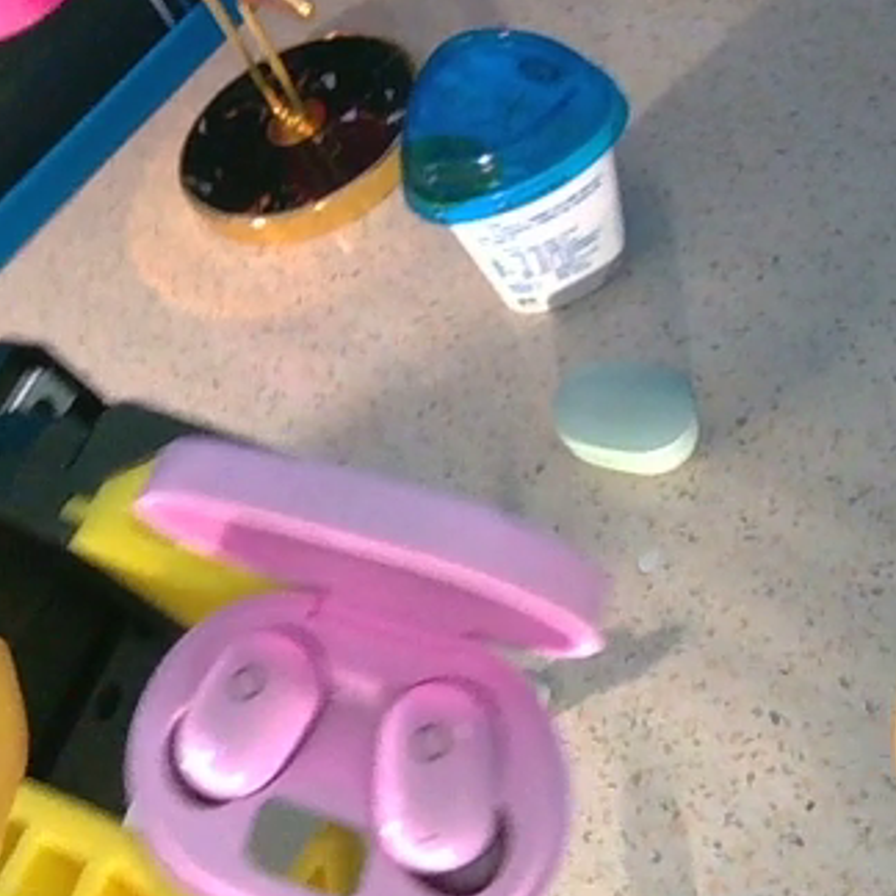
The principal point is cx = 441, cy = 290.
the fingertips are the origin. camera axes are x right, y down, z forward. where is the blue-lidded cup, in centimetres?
[3.0, -8.2, 33.8]
